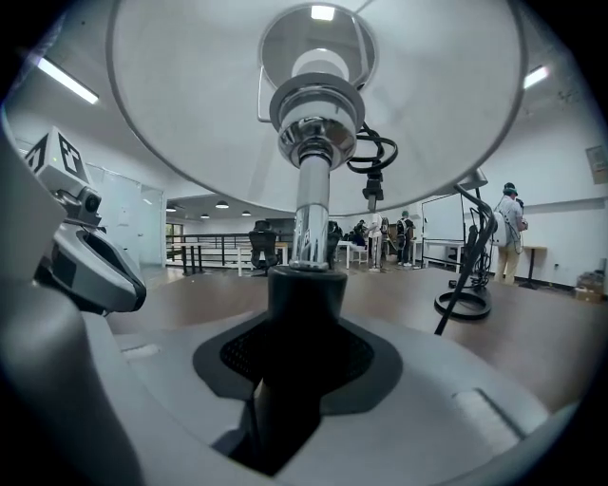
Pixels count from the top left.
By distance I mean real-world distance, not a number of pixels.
The direct distance between point [197, 277] and point [414, 272] works out to 37 in.
The 3D distance between point [221, 225] and point [258, 240] comes to 112 in.
The camera's distance to point [197, 277] comes out to 20 in.
Between point [408, 285] and point [423, 319], the distance is 9 in.
The estimated depth of point [414, 272] from the camera is 22 in.
The distance between the lens and point [258, 240] is 91 in.
The scene depth at point [315, 206] is 3 in.
